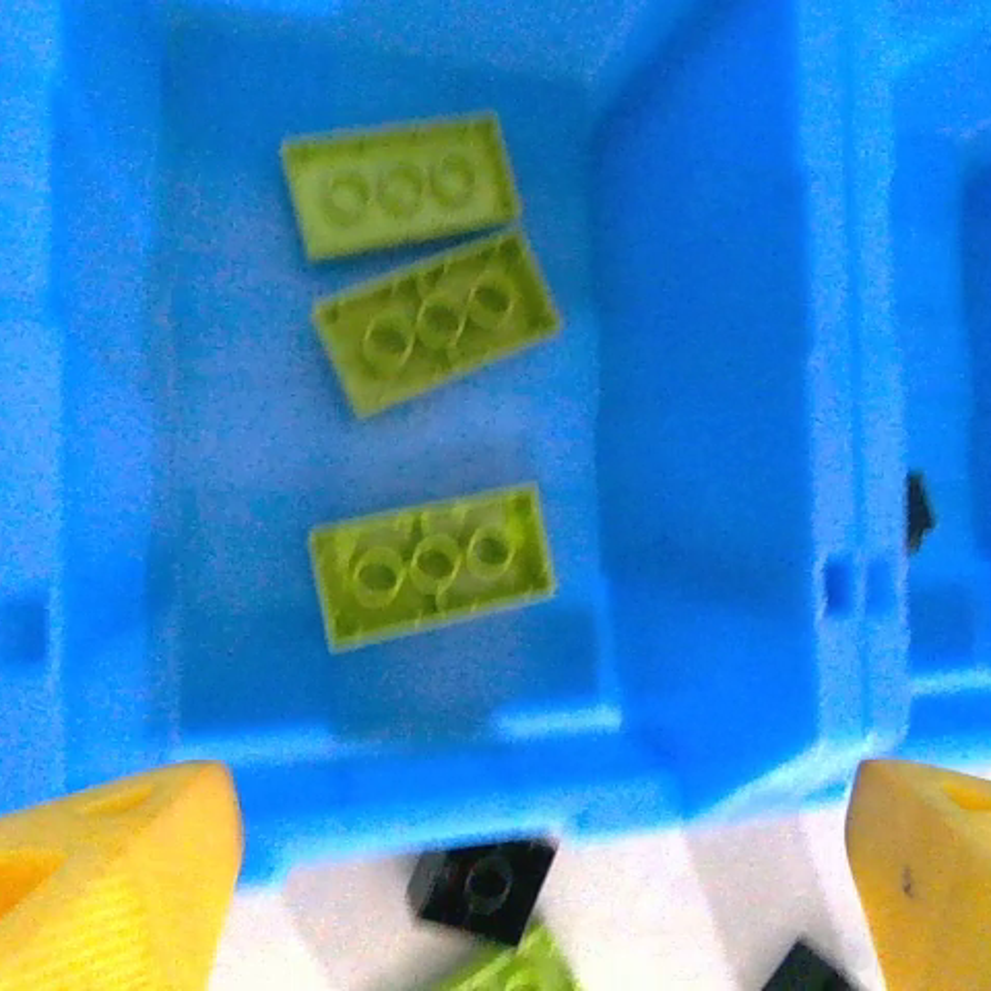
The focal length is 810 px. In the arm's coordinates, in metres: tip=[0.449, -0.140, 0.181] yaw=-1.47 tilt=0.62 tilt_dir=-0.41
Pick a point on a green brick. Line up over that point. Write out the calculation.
Green brick: at (416, 568)
Where the gripper would land: (366, 656)
Gap right in the picture ≈ 0.011 m
Gap up in the picture ≈ 0.026 m
Picture right, in the arm's axes = (cos(yaw), sin(yaw)) = (cos(-1.47), sin(-1.47)) = (0.101, -0.995)
Picture up, in the arm's axes = (-sin(yaw), cos(yaw)) = (0.995, 0.101)
Move = gap right × picture right + gap up × picture up = 0.011 × (0.101, -0.995) + 0.026 × (0.995, 0.101) = (0.027, -0.008) m
New position = tip + move = (0.449, -0.140) + (0.027, -0.008) = (0.476, -0.148) m
Distance to move = √(0.027² + (-0.008)²) = 0.028 m
Lined up before moving (within 0.02 m)? 0.028 ≥ 0.02, so no
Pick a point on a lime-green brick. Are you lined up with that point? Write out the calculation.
Lime-green brick: at (407, 331)
Where the gripper would land: (366, 656)
Gap right in the picture ≈ 0.007 m
Gap up in the picture ≈ 0.091 m
Picture right, in the arm's axes = (cos(yaw), sin(yaw)) = (cos(-1.47), sin(-1.47)) = (0.101, -0.995)
Picture up, in the arm's axes = (-sin(yaw), cos(yaw)) = (0.995, 0.101)
Move = gap right × picture right + gap up × picture up = 0.007 × (0.101, -0.995) + 0.091 × (0.995, 0.101) = (0.091, 0.002) m
New position = tip + move = (0.449, -0.140) + (0.091, 0.002) = (0.540, -0.138) m
Distance to move = √(0.091² + 0.002²) = 0.091 m
Lined up (within 0.02 m)? 0.091 ≥ 0.02, so no
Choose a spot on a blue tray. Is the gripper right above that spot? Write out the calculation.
Blue tray: at (861, 242)
Where the gripper would land: (366, 656)
Gap right in the picture ≈ 0.083 m
Gap up in the picture ≈ 0.091 m
Picture right, in the arm's axes = (cos(yaw), sin(yaw)) = (cos(-1.47), sin(-1.47)) = (0.101, -0.995)
Picture up, in the arm's axes = (-sin(yaw), cos(yaw)) = (0.995, 0.101)
Move = gap right × picture right + gap up × picture up = 0.083 × (0.101, -0.995) + 0.091 × (0.995, 0.101) = (0.099, -0.073) m
New position = tip + move = (0.449, -0.140) + (0.099, -0.073) = (0.548, -0.213) m
Distance to move = √(0.099² + (-0.073)²) = 0.123 m
Lined up (within 0.02 m)? 0.123 ≥ 0.02, so no
